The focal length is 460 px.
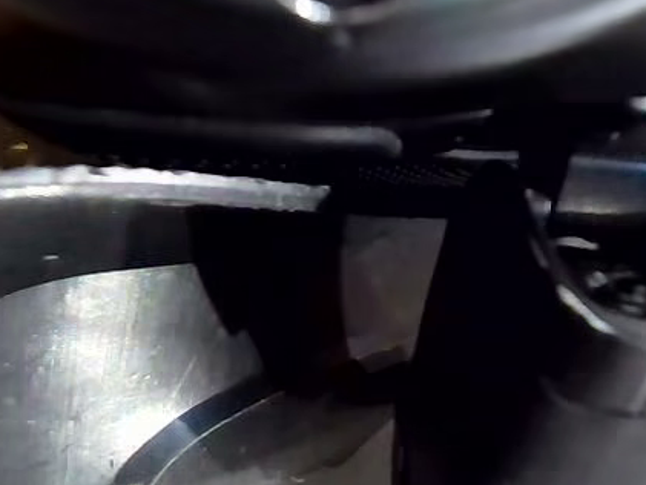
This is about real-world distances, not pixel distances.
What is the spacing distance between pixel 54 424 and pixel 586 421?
85mm

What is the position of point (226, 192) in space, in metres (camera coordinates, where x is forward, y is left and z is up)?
(0.069, 0.014, 0.007)

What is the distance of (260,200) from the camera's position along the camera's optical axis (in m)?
0.07

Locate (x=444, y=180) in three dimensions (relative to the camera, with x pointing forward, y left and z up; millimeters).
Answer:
(68, -18, 9)

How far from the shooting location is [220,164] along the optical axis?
68 millimetres

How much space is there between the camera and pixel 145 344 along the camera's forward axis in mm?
83

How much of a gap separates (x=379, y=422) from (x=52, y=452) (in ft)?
0.23

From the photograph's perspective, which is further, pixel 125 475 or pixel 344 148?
pixel 125 475

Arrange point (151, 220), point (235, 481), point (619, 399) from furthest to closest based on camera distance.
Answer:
point (235, 481), point (151, 220), point (619, 399)

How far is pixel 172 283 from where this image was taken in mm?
80

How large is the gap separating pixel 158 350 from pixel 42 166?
3.7cm

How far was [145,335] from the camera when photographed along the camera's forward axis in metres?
0.08

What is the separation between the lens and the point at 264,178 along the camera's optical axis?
2.76 inches

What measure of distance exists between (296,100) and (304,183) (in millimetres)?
18

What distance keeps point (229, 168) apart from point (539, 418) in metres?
0.05

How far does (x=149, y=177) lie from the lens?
65mm

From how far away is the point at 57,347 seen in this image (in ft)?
0.26

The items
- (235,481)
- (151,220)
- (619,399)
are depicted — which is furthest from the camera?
(235,481)

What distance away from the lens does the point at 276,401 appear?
98mm

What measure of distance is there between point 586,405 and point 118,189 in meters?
0.06

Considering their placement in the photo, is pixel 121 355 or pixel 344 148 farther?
pixel 121 355

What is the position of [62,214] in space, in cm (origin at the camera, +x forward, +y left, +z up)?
(6.3, 3.5, 0.4)
